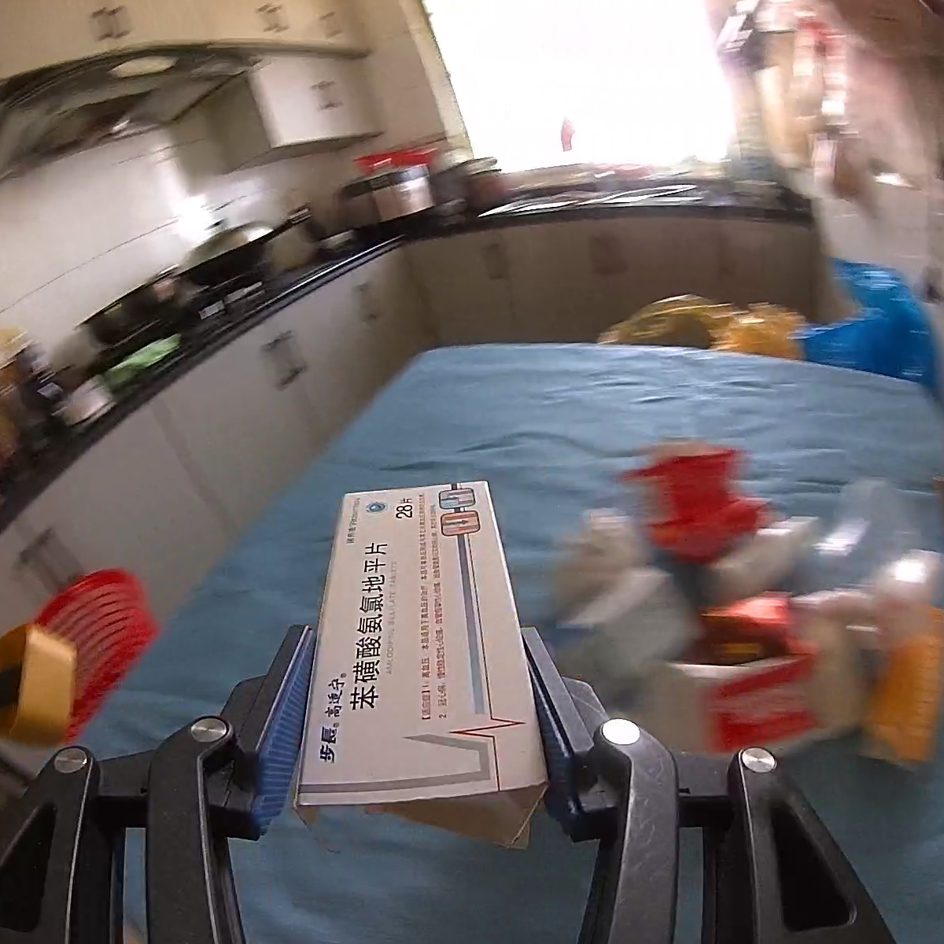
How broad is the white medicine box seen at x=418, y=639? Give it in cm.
4.7 cm

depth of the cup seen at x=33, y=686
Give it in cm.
18.0 cm

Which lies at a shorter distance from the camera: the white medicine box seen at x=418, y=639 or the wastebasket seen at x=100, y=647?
the white medicine box

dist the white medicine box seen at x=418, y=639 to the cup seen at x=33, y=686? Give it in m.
0.215 m

